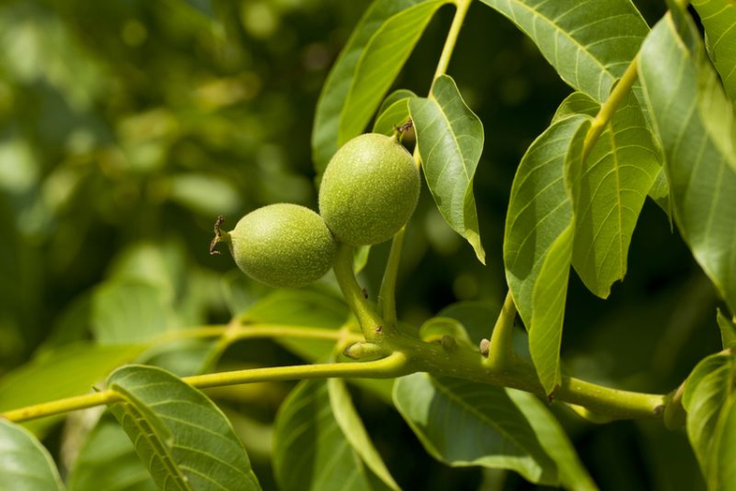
(1) Sanity check: how long is the pair of green walnuts at (343,214) really?
Solution: I'd guess 69 mm.
(2) Please tell me the depth of the pair of green walnuts at (343,214) as seen from the camera.
Solution: 472 mm.
(3) In the real world, how wide is the green walnut fruit at (281,245)?
Solution: That'd be about 28 mm.
(4) What's the depth of the green walnut fruit at (281,245) in this frame?
Solution: 471 mm.
